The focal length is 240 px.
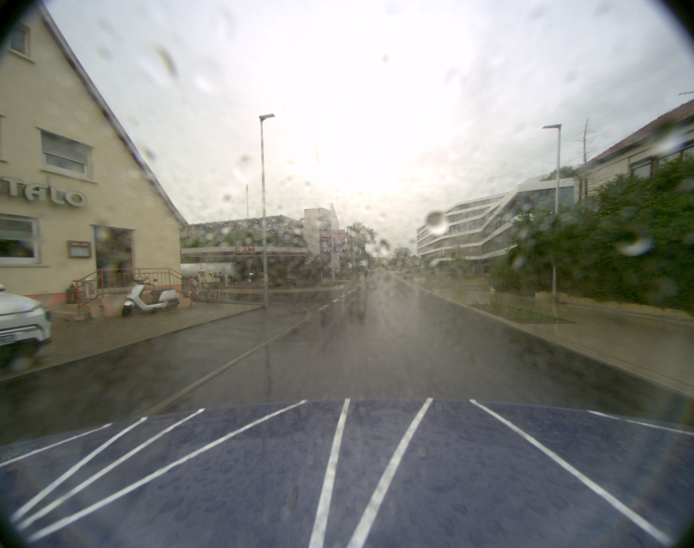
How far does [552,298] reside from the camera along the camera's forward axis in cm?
1168

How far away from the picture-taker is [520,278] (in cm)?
1703

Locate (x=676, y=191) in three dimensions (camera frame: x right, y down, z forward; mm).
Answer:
(9566, -2475, 7099)

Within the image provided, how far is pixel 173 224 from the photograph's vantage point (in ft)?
34.0

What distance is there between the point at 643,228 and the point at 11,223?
1723cm

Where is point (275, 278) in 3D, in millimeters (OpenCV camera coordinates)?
(-7967, 213, 26526)

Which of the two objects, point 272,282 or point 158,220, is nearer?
point 158,220

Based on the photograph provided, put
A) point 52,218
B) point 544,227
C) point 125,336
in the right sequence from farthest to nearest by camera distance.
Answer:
1. point 544,227
2. point 52,218
3. point 125,336

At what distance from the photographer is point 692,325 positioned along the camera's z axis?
6.42 m

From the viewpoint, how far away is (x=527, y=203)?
34110mm

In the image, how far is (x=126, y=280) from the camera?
9.03 metres

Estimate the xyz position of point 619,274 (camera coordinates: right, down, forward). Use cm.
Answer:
(897, -8, 805)

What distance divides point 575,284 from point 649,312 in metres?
2.53

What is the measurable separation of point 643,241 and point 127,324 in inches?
584

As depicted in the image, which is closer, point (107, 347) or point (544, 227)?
point (107, 347)

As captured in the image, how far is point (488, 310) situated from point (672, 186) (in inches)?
244

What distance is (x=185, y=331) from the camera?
6357mm

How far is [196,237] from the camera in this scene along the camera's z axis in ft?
192

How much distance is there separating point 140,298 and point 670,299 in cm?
1567

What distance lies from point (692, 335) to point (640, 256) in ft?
7.56

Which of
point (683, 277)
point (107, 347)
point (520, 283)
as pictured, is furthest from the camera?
point (520, 283)

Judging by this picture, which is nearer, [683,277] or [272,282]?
[683,277]

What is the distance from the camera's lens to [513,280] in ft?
54.9
